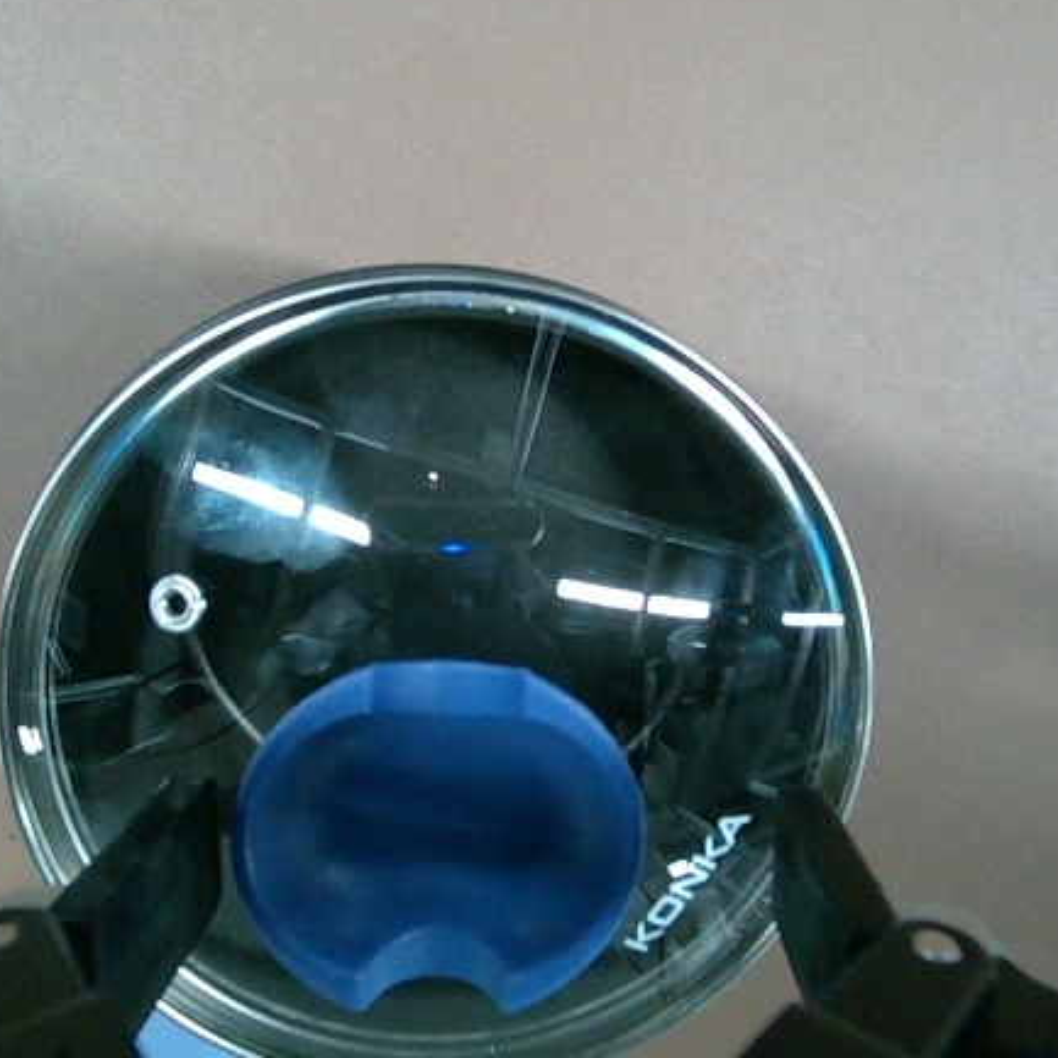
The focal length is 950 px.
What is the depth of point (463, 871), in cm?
14.6
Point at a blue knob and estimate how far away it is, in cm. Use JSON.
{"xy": [438, 829], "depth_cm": 14.5}
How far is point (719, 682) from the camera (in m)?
0.203
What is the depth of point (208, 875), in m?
0.146
